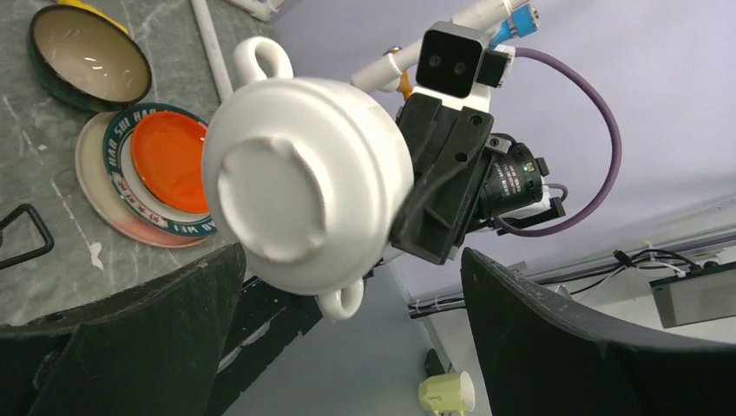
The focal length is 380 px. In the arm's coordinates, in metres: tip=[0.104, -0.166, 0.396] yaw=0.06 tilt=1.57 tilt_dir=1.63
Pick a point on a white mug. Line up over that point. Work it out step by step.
White mug: at (307, 172)
Going straight down, the gripper lands at: (10, 389)
Offset right in the picture: about -0.022 m (measured parallel to the ground, though from here the point appears right of the landing spot)
Offset up in the picture: about 0.032 m
Picture right, in the arm's axes = (cos(yaw), sin(yaw)) = (cos(0.06), sin(0.06)) = (0.998, 0.060)
Picture up, in the arm's axes = (-sin(yaw), cos(yaw)) = (-0.060, 0.998)
Move = offset right * picture right + offset up * picture up = -0.022 * (0.998, 0.060) + 0.032 * (-0.060, 0.998) = (-0.024, 0.031) m
New position = tip + move = (0.104, -0.166) + (-0.024, 0.031) = (0.080, -0.135) m
Distance to move = sqrt((-0.024)^2 + 0.031^2) = 0.039 m
Lined up before the move (within 0.02 m)? 0.039 >= 0.02, so no
